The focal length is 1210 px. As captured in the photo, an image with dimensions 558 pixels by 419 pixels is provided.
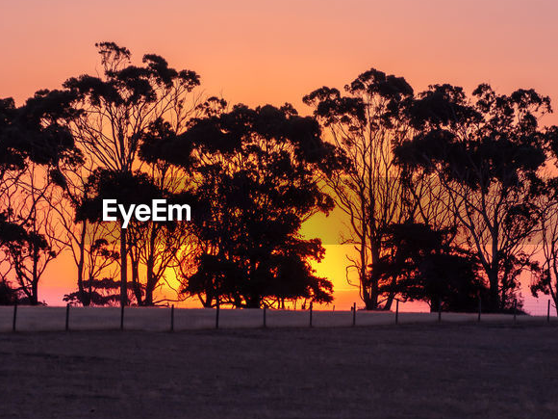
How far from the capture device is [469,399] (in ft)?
131

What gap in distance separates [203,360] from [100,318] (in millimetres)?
17827

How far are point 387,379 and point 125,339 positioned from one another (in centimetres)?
1658

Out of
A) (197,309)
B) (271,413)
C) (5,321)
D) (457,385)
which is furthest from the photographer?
(197,309)

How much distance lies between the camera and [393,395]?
133ft

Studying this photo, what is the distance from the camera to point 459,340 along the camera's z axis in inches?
2647

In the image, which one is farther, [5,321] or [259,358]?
[5,321]

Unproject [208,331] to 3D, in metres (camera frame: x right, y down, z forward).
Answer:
(-3.80, 6.57, 64.83)

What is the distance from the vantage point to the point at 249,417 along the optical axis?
1299 inches

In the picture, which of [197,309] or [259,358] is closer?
[259,358]

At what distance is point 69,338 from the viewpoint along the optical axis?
57.0 meters

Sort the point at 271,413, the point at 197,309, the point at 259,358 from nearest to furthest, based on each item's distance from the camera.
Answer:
the point at 271,413
the point at 259,358
the point at 197,309

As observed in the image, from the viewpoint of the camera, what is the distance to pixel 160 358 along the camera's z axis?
50.5 meters

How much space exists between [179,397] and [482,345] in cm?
3059

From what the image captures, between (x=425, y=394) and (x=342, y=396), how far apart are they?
3.44 meters

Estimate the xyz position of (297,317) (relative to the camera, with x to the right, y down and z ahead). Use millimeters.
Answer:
(1157, 6654, 74512)

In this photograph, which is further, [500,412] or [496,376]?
[496,376]

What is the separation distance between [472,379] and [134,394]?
15231 mm

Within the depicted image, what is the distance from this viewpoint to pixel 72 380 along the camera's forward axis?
41.9 m

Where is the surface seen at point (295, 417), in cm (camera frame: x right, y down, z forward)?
(46, 574, 3331)

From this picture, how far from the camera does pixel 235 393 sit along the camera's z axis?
3958 cm

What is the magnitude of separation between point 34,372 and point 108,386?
4.69 metres

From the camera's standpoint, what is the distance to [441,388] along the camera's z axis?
142 feet
